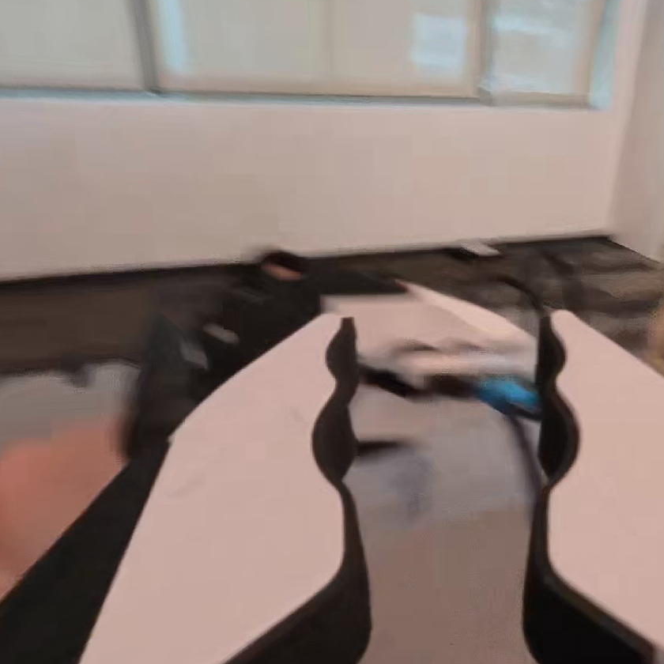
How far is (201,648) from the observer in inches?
2.66

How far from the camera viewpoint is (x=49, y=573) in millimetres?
80

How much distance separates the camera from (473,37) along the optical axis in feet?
10.106

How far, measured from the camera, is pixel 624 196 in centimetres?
351.1

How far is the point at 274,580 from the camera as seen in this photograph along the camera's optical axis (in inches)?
2.91

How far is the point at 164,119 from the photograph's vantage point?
2.831 m

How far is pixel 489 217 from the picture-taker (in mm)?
3405

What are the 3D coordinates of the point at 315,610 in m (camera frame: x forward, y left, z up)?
(0.070, 0.001, -0.031)

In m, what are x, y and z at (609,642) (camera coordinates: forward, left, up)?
(0.061, -0.029, -0.033)

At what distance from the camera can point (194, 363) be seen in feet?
0.884

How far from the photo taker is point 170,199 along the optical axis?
9.733ft
